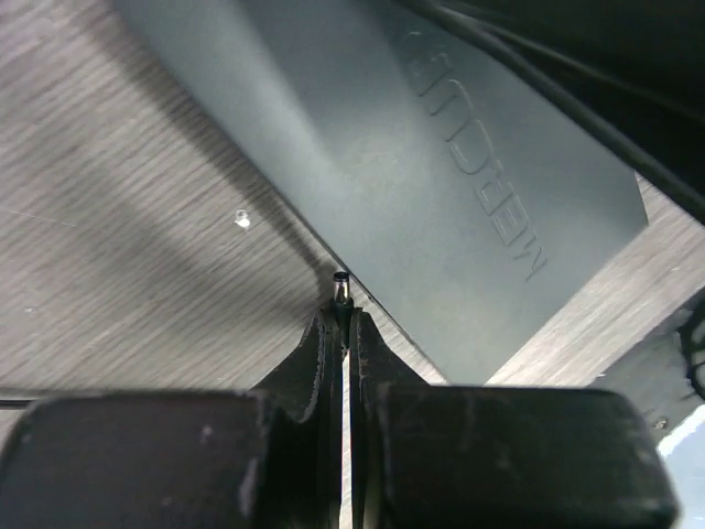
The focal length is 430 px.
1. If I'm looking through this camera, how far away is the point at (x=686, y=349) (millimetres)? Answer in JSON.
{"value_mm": 257}
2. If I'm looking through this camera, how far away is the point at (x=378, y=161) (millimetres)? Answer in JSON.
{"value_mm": 114}
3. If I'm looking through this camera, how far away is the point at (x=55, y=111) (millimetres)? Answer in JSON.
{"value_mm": 102}
